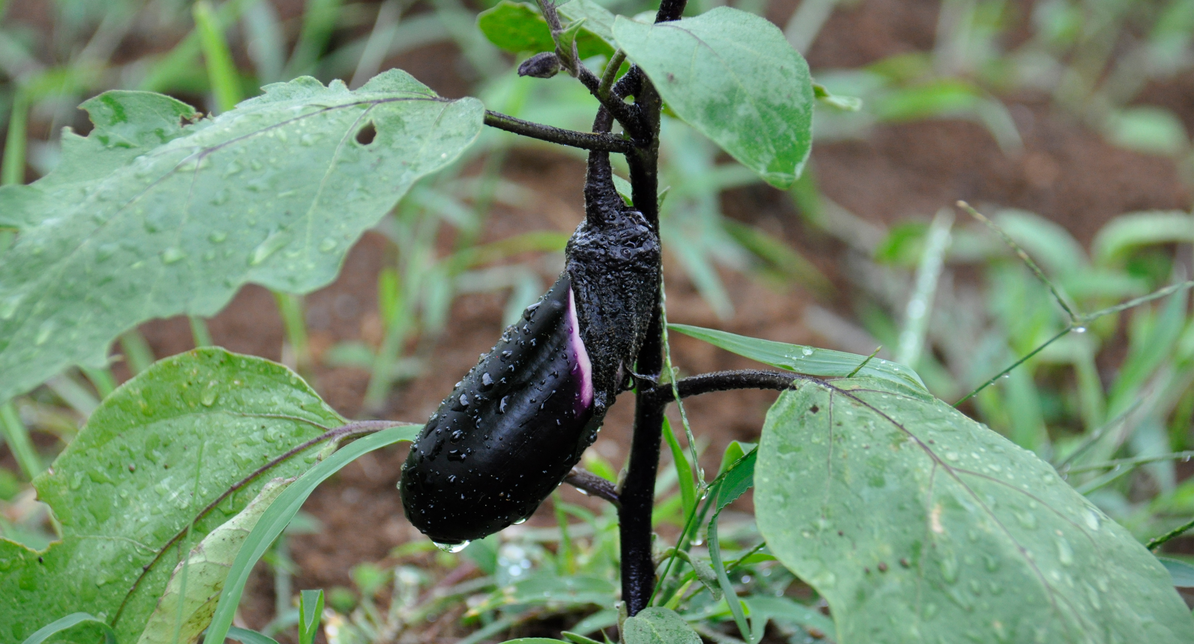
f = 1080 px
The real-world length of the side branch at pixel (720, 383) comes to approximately 5 centimeters.
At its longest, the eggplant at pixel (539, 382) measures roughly 13 centimeters.
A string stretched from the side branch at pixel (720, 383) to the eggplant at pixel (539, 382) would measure 6 centimeters.
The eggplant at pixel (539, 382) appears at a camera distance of 36 centimeters.
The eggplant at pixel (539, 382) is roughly 4 centimeters across.
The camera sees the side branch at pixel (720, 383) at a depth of 37 centimeters.
